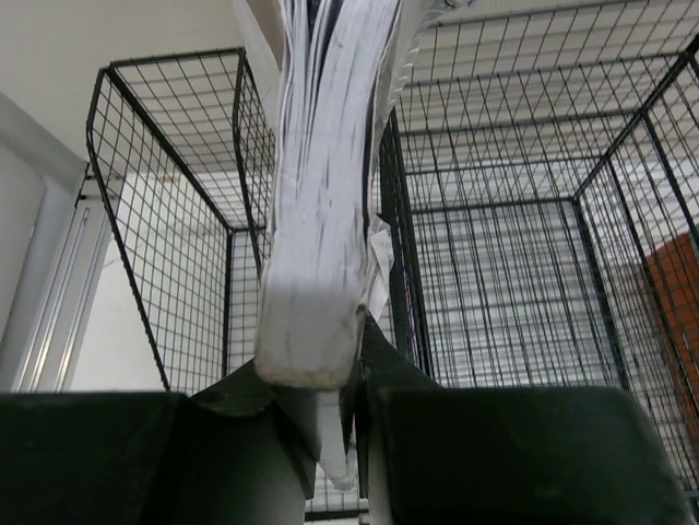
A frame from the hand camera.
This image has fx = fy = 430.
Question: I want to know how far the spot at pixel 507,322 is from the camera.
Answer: I'd say 17.3 in.

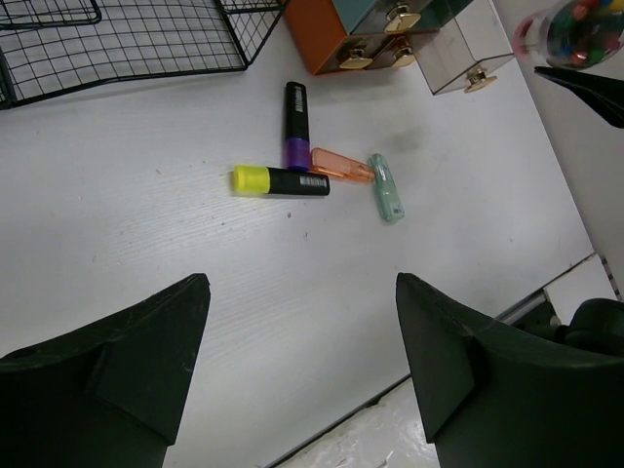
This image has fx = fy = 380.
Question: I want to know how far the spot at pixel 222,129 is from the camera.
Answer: I'd say 14.9 in.

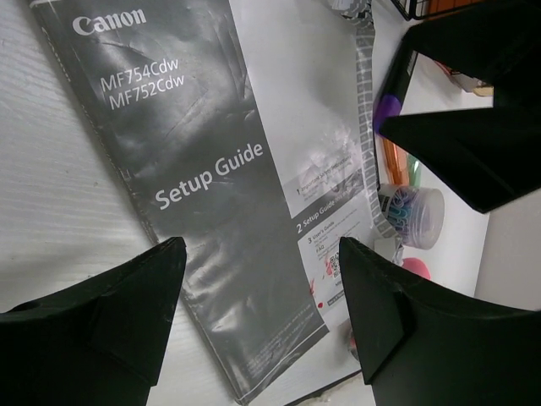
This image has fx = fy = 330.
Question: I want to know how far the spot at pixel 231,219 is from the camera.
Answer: I'd say 7.7 in.

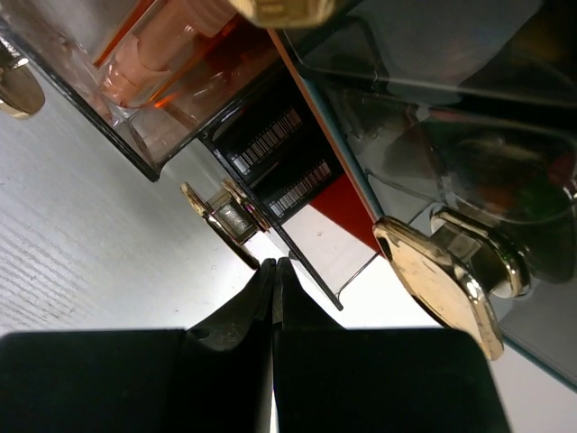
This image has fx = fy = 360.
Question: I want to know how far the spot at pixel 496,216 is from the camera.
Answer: I'd say 2.5 in.

